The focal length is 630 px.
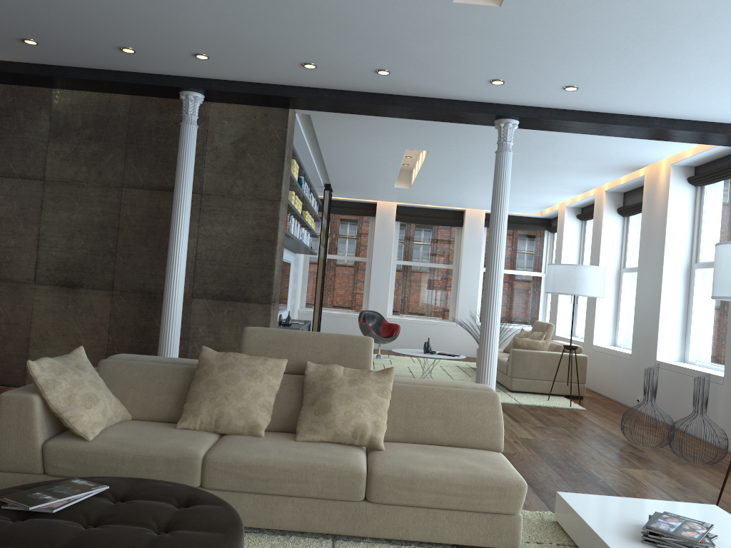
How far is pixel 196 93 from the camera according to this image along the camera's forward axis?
5826 millimetres

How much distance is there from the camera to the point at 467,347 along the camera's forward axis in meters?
12.9

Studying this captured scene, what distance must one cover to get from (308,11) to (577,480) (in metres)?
3.70

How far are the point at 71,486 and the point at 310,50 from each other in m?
3.54

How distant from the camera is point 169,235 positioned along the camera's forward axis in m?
6.11

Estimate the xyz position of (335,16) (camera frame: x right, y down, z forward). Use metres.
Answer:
(-0.20, -1.69, 4.16)

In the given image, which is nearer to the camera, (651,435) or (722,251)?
(722,251)

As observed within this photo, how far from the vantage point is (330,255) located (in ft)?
43.5

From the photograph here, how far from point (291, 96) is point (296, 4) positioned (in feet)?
5.57

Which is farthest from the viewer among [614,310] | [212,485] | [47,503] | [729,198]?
[614,310]

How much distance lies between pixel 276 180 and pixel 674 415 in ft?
16.3

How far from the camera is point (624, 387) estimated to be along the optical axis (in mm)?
8259

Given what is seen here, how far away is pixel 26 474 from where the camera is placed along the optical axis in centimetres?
302

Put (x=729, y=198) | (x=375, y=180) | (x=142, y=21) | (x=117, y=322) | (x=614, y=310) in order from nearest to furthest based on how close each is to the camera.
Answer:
(x=142, y=21), (x=117, y=322), (x=729, y=198), (x=614, y=310), (x=375, y=180)

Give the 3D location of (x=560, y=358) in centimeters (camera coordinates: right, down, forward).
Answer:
(257, 112, 837)

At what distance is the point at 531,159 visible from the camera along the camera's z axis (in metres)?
7.85

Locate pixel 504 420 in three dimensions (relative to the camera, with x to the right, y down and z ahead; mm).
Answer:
(1422, 1502, 6483)

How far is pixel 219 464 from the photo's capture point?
302 cm

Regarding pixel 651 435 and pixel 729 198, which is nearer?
pixel 651 435

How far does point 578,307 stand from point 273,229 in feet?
23.0

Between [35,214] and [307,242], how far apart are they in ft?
13.8

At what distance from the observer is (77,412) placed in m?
3.10
